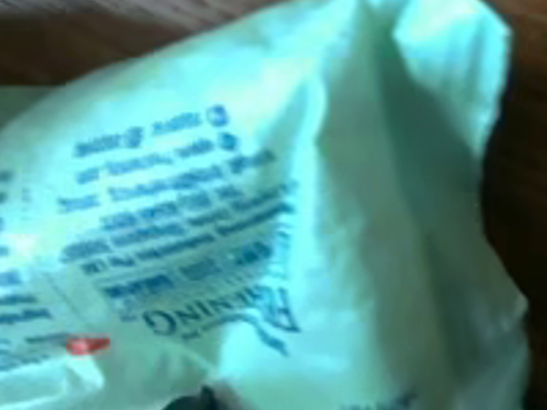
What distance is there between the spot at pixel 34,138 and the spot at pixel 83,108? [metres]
0.007 meters.
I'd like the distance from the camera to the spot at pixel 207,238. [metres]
0.089 meters.
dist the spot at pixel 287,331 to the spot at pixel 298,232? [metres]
0.010 meters.
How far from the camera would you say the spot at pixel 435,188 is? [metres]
0.083 meters.
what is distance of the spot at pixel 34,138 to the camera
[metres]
0.097 meters.
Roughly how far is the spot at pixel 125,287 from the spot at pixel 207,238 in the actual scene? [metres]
0.012 meters.
